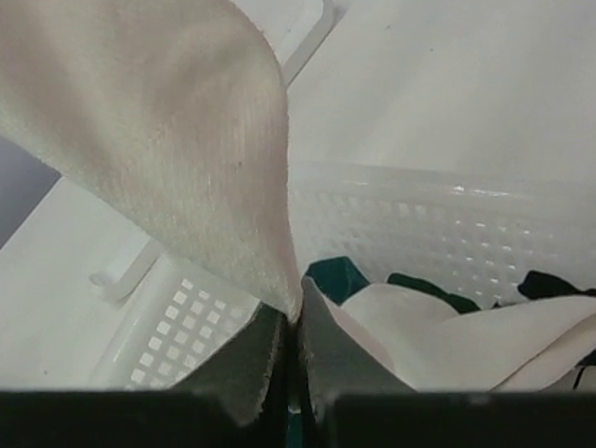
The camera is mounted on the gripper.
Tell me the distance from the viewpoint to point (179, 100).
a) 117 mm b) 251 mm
a)

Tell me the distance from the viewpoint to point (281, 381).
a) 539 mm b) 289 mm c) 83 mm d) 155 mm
c)

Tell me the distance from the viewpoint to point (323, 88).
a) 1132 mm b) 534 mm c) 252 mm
b)

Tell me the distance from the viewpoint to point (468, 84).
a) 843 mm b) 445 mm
b)

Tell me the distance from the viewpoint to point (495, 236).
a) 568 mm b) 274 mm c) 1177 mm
b)

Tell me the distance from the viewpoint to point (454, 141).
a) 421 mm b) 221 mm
a)

